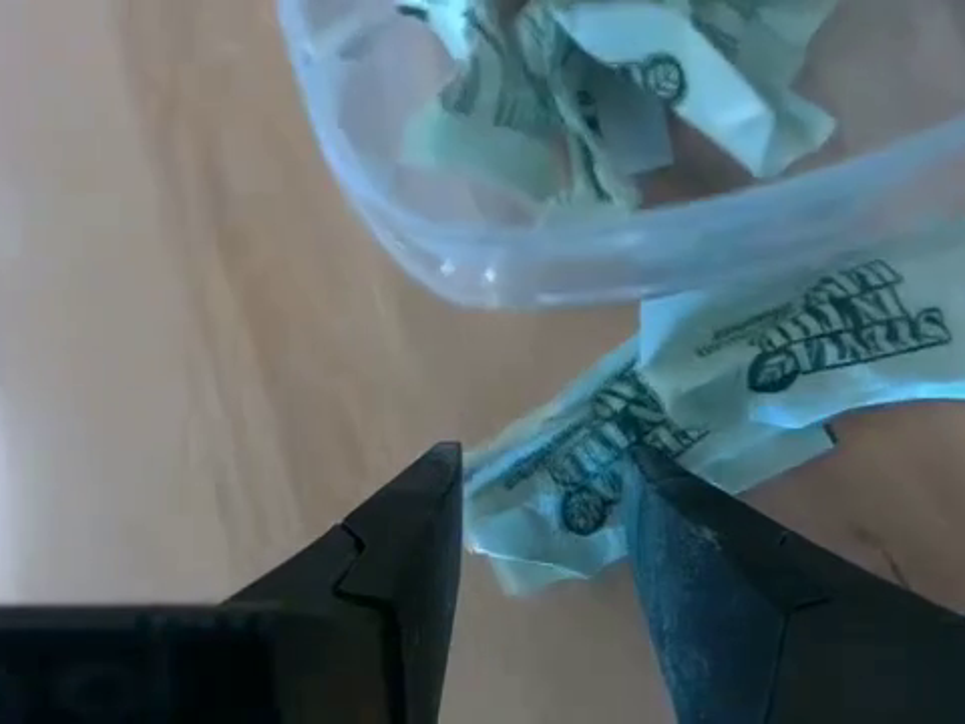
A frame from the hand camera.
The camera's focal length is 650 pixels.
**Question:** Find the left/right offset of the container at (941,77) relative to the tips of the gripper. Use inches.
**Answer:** Right: 2.8 inches.

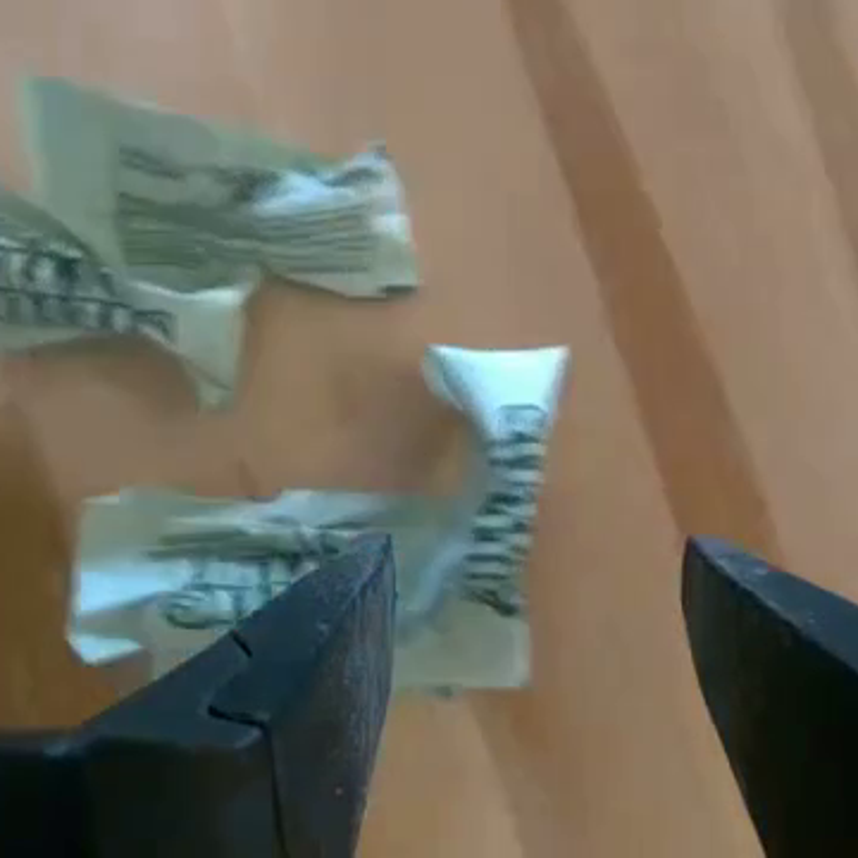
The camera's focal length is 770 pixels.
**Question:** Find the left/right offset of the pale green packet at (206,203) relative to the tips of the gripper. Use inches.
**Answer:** Left: 2.0 inches.

